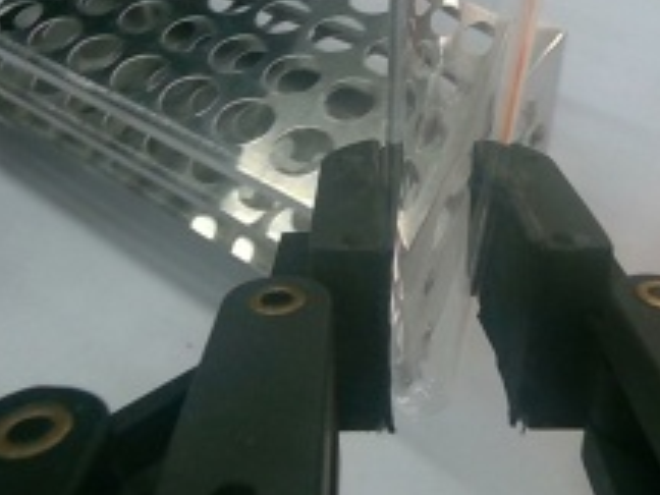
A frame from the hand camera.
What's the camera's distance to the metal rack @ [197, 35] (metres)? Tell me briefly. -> Seen from the camera, the metal rack @ [197, 35] lies at a depth of 0.228 metres.
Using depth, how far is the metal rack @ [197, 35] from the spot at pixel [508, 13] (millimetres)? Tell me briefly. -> The 3D distance between the metal rack @ [197, 35] and the spot at pixel [508, 13] comes to 177 millimetres.
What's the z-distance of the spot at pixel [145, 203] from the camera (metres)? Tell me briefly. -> The depth of the spot at pixel [145, 203] is 0.288 metres.
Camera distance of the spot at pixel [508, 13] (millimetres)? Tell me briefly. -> The spot at pixel [508, 13] sits 70 millimetres from the camera.
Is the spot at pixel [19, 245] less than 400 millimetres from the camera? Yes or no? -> Yes.
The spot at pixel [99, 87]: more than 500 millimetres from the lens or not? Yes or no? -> No.
